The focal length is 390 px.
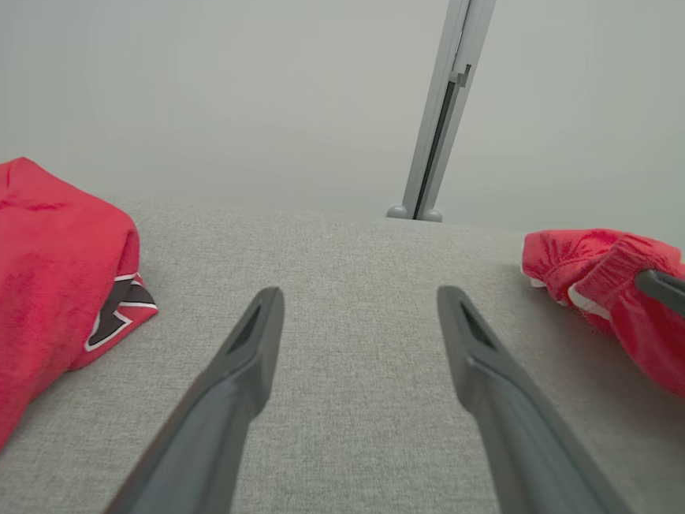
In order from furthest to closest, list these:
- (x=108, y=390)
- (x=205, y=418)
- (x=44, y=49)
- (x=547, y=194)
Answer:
1. (x=547, y=194)
2. (x=44, y=49)
3. (x=108, y=390)
4. (x=205, y=418)

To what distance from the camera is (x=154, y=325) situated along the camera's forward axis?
238 millimetres

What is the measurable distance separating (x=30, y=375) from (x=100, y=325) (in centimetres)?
4.6

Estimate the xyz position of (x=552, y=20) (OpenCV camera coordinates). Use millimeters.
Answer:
(336, -381, 601)

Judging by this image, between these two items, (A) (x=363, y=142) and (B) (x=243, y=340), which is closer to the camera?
(B) (x=243, y=340)

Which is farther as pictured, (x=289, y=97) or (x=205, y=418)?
(x=289, y=97)

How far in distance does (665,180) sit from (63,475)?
1.020 metres

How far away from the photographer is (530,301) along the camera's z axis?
30.9 centimetres

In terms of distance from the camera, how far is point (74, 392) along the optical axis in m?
0.195

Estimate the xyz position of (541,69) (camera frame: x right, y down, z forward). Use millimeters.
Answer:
(338, -320, 641)

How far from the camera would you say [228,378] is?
0.251 ft

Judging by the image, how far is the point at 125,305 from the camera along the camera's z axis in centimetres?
23.9

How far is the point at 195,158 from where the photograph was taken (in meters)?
0.698

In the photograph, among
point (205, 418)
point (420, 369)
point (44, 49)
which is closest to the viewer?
point (205, 418)

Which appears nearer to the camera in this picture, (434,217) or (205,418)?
(205,418)

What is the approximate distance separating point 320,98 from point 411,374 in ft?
1.793

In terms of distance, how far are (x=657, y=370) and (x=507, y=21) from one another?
0.609 metres

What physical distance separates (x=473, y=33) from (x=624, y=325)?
1.903 feet

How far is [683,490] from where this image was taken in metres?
0.182

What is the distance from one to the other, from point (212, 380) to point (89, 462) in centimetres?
14.1

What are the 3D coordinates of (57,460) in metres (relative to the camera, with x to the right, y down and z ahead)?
(-0.123, 0.088, 0.168)

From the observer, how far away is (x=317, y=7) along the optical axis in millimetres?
583

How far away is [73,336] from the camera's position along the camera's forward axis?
0.632ft
